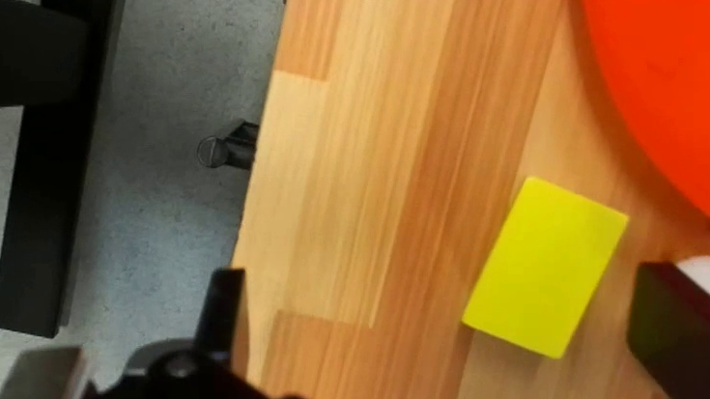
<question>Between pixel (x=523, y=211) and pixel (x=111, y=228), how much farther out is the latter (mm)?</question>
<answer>601 mm</answer>
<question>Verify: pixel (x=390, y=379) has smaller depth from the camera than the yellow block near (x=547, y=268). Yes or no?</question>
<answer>No</answer>
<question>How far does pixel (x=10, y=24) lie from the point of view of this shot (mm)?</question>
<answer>484 mm</answer>
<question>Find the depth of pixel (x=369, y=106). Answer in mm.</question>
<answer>207 mm</answer>
